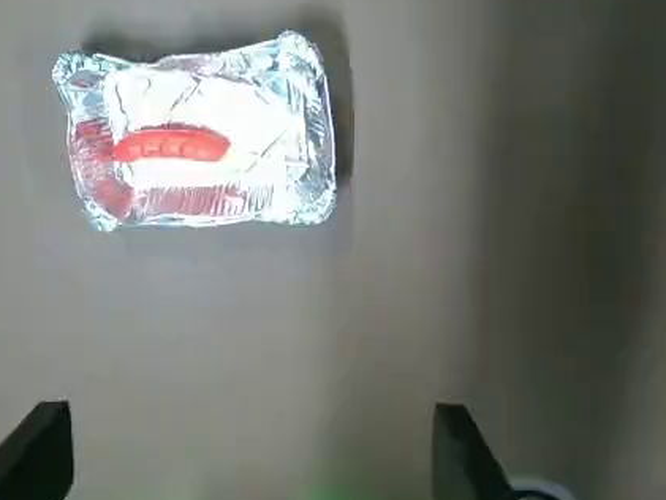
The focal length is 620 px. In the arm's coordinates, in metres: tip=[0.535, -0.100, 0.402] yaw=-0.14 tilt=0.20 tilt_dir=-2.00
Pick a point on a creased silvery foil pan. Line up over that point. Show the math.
Creased silvery foil pan: pixel (257, 98)
Where the gripper would land: (312, 131)
Error right in the image ≈ -0.047 m
Error up in the image ≈ 0.027 m
Image right, in the arm's axes = (cos(yaw), sin(yaw)) = (cos(-0.14), sin(-0.14)) = (0.990, -0.140)
Image up, in the arm's axes = (-sin(yaw), cos(yaw)) = (0.140, 0.990)
Move = error right × image right + error up × image up = -0.047 × (0.990, -0.140) + 0.027 × (0.140, 0.990) = (-0.043, 0.033) m
New position = tip + move = (0.535, -0.100) + (-0.043, 0.033) = (0.492, -0.067) m
Distance to move = √((-0.043)² + 0.033²) = 0.054 m
Lined up before moving (within 0.02 m)? 0.054 ≥ 0.02, so no
